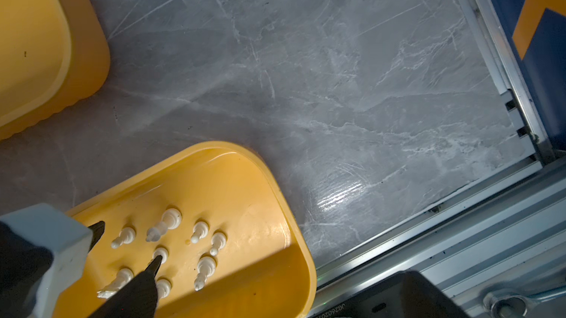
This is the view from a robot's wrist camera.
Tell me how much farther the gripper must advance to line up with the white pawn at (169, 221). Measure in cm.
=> Approximately 13.1 centimetres.
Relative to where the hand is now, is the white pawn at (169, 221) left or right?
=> Left.
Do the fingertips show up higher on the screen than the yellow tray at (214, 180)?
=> No.
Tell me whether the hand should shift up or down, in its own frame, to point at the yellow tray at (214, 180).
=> Down.
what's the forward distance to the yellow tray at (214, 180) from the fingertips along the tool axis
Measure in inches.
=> Approximately 6.1 inches.
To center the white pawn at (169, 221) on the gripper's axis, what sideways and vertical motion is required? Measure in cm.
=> Left: 10.5 centimetres, then down: 9.4 centimetres.
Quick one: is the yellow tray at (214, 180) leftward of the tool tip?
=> Yes.
